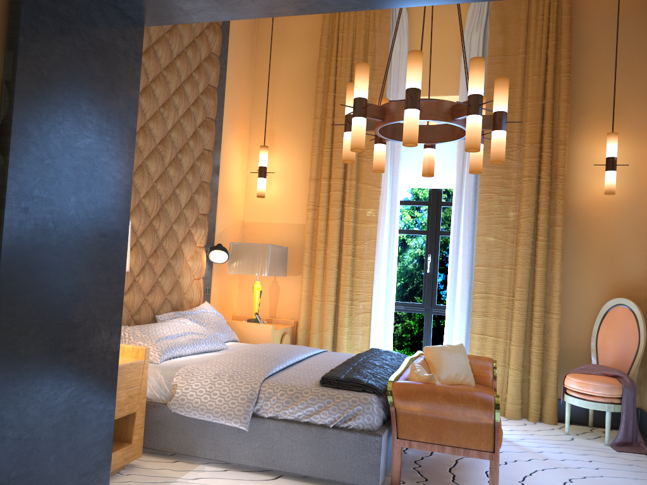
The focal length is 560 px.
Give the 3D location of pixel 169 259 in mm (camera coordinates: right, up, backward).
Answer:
(-1265, -46, -4587)

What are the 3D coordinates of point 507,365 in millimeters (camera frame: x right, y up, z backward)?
(1661, -1006, -5071)

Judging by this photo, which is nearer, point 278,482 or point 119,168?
point 119,168

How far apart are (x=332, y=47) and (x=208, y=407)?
3896mm

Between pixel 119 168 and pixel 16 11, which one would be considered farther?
pixel 119 168

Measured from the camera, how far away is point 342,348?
17.8 ft

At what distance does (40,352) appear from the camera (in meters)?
1.76

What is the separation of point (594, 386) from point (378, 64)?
11.5 ft

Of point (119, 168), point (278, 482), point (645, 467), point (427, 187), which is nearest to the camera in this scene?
point (119, 168)

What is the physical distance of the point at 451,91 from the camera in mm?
5473

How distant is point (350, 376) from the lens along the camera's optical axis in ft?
10.8

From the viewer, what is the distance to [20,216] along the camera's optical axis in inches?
65.2

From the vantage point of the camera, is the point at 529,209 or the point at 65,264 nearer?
the point at 65,264

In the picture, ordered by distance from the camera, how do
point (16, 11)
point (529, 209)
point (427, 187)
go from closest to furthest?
point (16, 11) < point (529, 209) < point (427, 187)

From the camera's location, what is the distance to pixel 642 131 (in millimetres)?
4976

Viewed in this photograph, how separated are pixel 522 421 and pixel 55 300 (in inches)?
168

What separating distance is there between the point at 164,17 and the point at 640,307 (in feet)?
15.1

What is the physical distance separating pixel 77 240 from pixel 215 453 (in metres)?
1.88

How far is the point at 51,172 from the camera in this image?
1763 mm

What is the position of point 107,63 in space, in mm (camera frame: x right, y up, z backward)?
(-765, 677, -1987)

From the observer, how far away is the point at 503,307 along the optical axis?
5.10 m

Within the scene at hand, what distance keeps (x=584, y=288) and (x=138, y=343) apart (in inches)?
151

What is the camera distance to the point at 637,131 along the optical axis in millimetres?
4985
